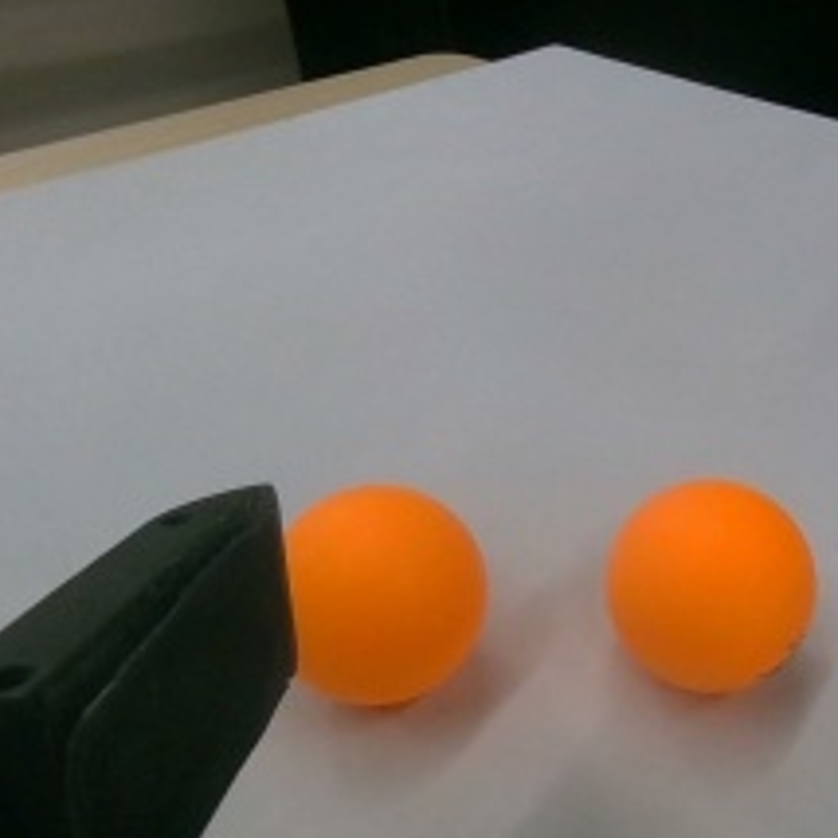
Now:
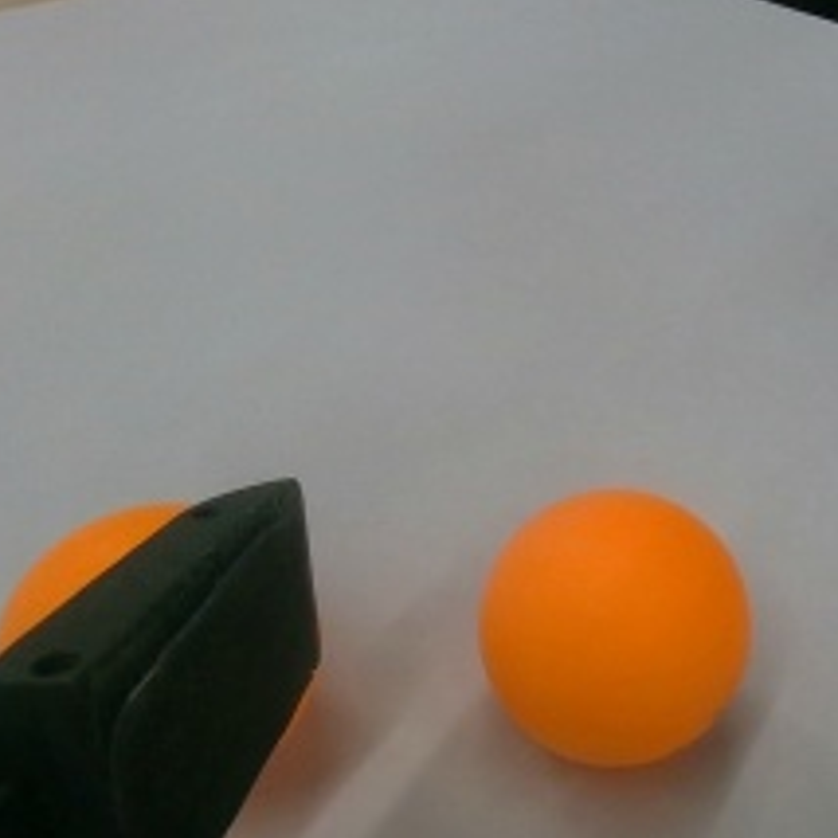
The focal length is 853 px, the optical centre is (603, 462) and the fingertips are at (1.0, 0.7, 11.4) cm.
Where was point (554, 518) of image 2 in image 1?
[662, 499]
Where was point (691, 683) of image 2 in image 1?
[767, 627]
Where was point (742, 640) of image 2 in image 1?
[809, 595]
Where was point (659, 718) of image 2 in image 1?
[744, 654]
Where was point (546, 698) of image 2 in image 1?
[657, 641]
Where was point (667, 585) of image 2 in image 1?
[751, 543]
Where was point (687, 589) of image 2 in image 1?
[764, 555]
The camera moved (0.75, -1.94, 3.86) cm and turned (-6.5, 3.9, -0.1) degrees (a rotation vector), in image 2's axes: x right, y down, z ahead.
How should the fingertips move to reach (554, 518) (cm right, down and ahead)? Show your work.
Match in image 1: (662, 499)
Lens distortion: small
With the camera's turn undone = (662, 499) rotated by (6.5, -3.9, 0.1) degrees = (604, 402)
Shift in y = 402 - 518 = -116 px
Pixels from centre = 402 - 462 = -60 px
Depth = (focal length * move down - pixels from centre * move ahead) / shift = (853 * (-1.94) - (-60) * 3.86) / (-116) = (-1654.82 - (-231.6)) / (-116) = -1423.22 / (-116) = 12.3 cm
Right of the camera = (x - centre x) * depth / focal length = (554 - 603) * 12.3 / 853 = -0.7 cm
Down from the camera = (y - centre y) * depth / focal length = (518 - 462) * 12.3 / 853 = 0.8 cm
From the fingertips = (right, down, depth) - fingertips = (-0.7, 0.8, 12.3) - (1.0, 0.7, 11.4) = (-1.7, 0.1, 0.9) cm
If I closed now, would that point be between the fingertips? maybe
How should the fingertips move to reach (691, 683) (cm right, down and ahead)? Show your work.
Match in image 1: (767, 627)
Lens distortion: small
With the camera's turn undone = (767, 627) rotated by (6.5, -3.9, 0.1) degrees = (705, 527)
Shift in y = 527 - 683 = -156 px
Pixels from centre = 527 - 462 = 65 px
Depth = (focal length * move down - pixels from centre * move ahead) / shift = (853 * (-1.94) - 65 * 3.86) / (-156) = (-1654.82 - 250.9) / (-156) = -1905.72 / (-156) = 12.2 cm
Right of the camera = (x - centre x) * depth / focal length = (691 - 603) * 12.2 / 853 = 1.3 cm
Down from the camera = (y - centre y) * depth / focal length = (683 - 462) * 12.2 / 853 = 3.2 cm
From the fingertips = (right, down, depth) - fingertips = (1.3, 3.2, 12.2) - (1.0, 0.7, 11.4) = (0.3, 2.5, 0.8) cm
If I closed now, would that point be between the fingertips? no
